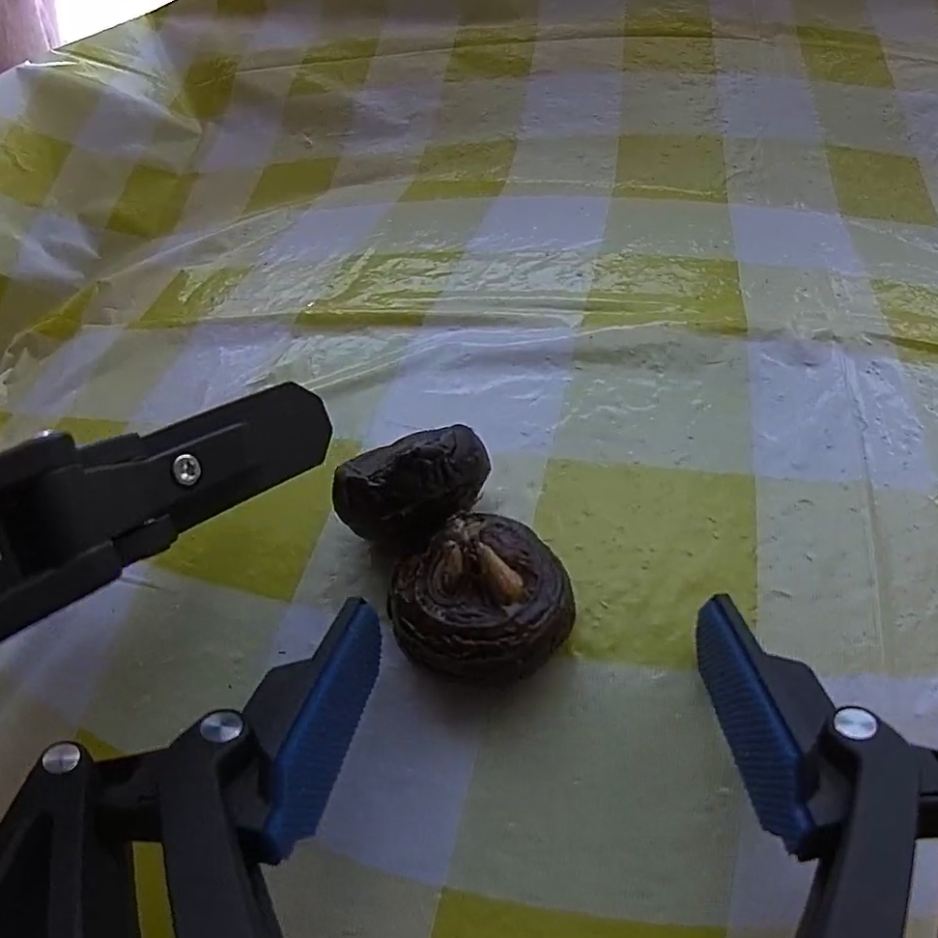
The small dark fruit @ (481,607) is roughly 3.7 cm across.
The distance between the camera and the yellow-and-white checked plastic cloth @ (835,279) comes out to 21.0 cm.
